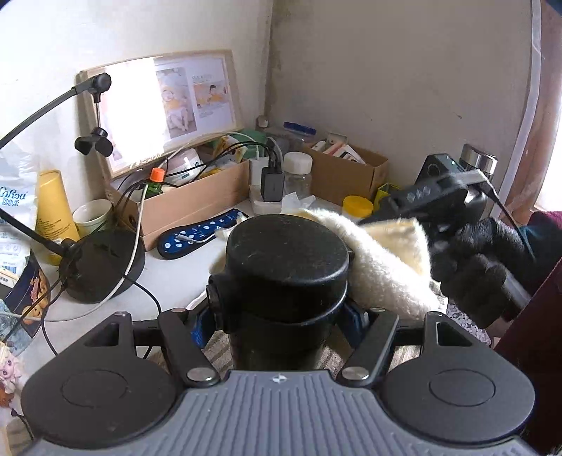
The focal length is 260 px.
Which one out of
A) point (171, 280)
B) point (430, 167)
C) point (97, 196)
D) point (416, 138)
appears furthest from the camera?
point (416, 138)

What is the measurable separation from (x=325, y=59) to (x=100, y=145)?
0.577m

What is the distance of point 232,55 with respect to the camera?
0.545 m

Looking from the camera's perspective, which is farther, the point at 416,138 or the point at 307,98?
the point at 307,98

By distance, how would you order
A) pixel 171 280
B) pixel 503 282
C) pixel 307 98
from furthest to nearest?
pixel 307 98 > pixel 171 280 > pixel 503 282

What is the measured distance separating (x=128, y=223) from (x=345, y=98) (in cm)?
57.7

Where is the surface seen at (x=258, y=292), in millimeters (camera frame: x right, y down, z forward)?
(-7, 22, 95)

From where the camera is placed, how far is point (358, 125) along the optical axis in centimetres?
61.2

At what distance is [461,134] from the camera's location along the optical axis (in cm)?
46.0

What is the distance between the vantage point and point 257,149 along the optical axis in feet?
1.852

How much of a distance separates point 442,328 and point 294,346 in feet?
0.200

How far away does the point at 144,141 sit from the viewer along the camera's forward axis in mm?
448

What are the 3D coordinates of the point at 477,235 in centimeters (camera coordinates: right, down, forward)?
(16.0, 0.1, 16.8)

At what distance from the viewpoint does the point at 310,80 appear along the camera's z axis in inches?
24.87

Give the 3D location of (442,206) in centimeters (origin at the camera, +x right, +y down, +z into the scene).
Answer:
(11.6, -1.9, 16.1)

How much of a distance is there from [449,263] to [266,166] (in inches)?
17.79

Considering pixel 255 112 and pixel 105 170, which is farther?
pixel 255 112

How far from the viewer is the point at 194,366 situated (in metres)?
0.062

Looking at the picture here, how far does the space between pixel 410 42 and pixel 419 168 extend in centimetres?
31.5

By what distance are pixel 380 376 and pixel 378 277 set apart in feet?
0.222

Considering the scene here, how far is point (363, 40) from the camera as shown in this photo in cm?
49.4

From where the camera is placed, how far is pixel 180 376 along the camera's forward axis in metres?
0.058

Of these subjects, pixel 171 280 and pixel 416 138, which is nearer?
pixel 171 280
